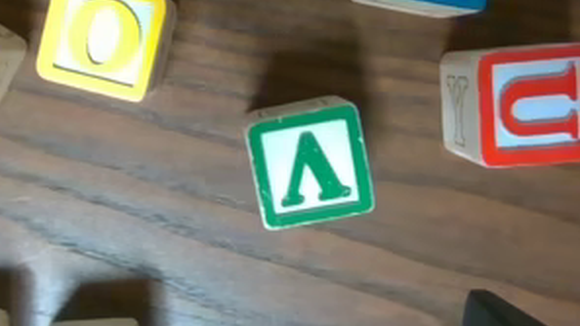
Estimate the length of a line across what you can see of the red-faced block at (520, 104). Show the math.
Physical span ≈ 3.1 cm
Edge pixels: (517, 46), (524, 165)
Span in pixels = √((524 − 517)² + (165 − 46)²) = 119 px
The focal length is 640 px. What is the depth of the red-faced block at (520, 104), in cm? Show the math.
Distance from the camera = focal length × physical span / span in pixels = 640 × 3.1 / 119 = 16.7 cm
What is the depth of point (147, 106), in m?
0.197
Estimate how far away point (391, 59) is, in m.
0.191
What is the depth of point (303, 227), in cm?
19.9
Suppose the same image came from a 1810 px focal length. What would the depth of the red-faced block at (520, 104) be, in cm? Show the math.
Distance from the camera = focal length × physical span / span in pixels = 1810 × 3.1 / 119 = 47.2 cm
